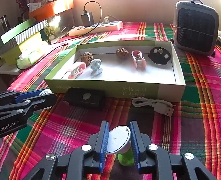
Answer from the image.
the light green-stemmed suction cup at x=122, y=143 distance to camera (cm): 10
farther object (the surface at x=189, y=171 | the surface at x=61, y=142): surface at x=61, y=142
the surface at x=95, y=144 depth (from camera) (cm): 8
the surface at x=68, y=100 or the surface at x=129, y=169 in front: surface at x=129, y=169
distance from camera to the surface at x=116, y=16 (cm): 57
